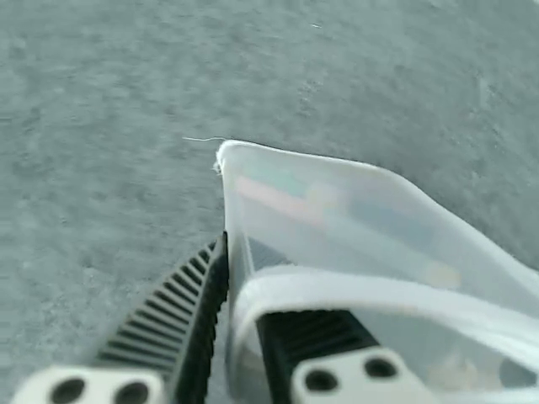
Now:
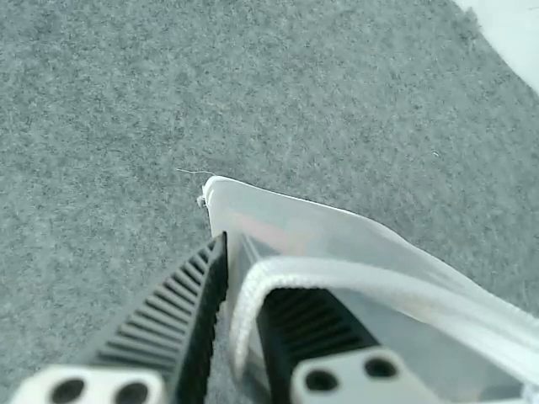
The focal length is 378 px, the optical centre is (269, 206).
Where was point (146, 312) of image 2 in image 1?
on the gripper
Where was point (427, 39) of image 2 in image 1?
out of view
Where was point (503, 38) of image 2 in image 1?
out of view
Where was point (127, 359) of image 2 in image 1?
on the gripper
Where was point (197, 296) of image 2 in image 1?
on the gripper
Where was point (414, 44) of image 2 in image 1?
out of view
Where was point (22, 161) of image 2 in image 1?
out of view
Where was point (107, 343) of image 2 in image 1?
on the gripper
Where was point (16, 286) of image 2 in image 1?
out of view
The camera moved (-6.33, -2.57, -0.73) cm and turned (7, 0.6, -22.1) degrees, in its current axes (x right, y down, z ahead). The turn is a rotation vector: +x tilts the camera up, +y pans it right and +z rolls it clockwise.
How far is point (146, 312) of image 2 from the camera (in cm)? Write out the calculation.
In image 1: it moves with the camera, so can't triangulate
Estimated depth ≈ 9.4 cm
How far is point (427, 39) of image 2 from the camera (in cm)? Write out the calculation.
In image 1: out of view, so can't triangulate
Estimated depth ≈ 38.8 cm
